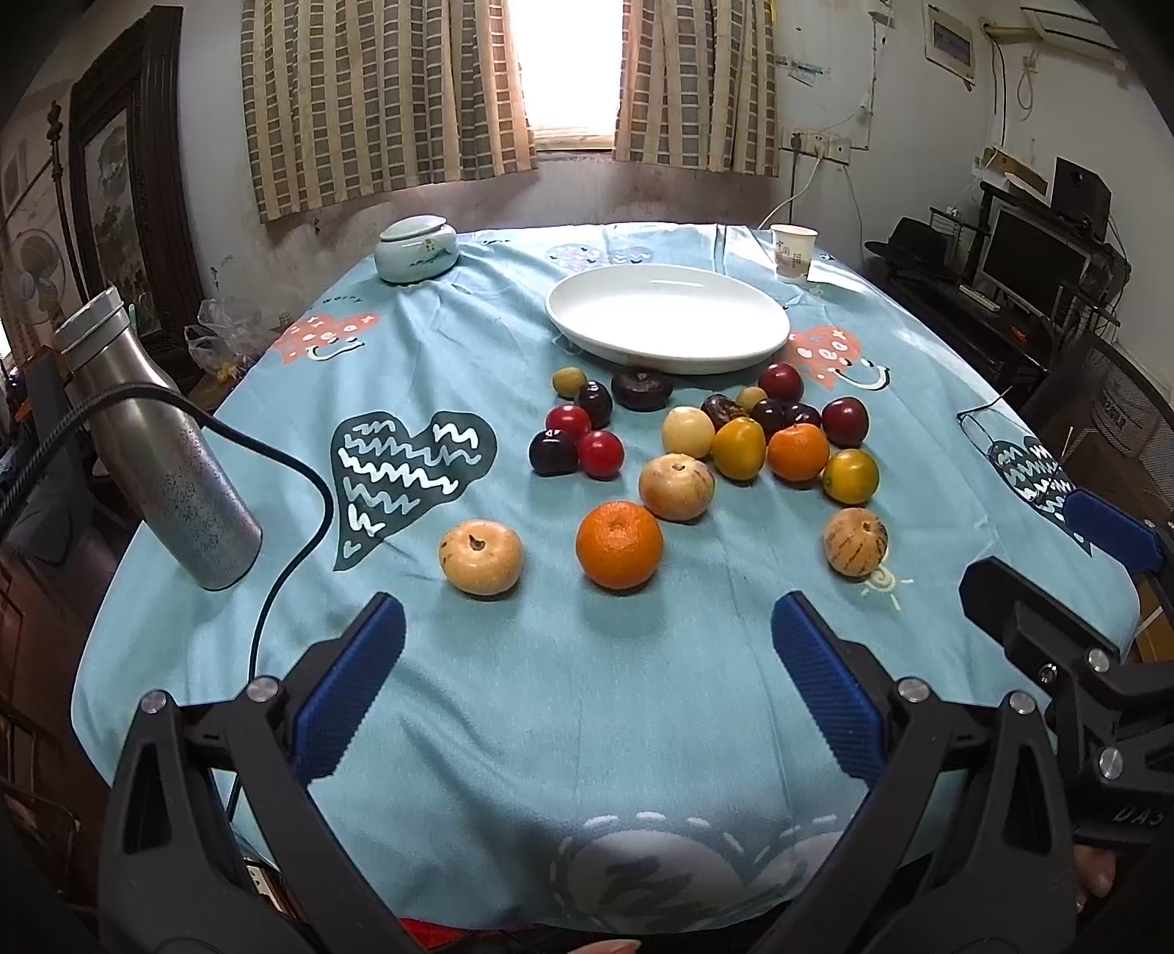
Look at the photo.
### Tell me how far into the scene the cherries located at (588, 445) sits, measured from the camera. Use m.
0.296 metres.

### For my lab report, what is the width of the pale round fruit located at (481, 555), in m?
0.045 metres.

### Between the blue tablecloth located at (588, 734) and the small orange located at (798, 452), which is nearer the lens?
The blue tablecloth.

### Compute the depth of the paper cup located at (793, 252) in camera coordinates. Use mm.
557 millimetres.

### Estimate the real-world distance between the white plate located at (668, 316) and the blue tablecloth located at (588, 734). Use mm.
430 millimetres.

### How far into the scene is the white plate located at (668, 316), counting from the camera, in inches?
19.0 inches.

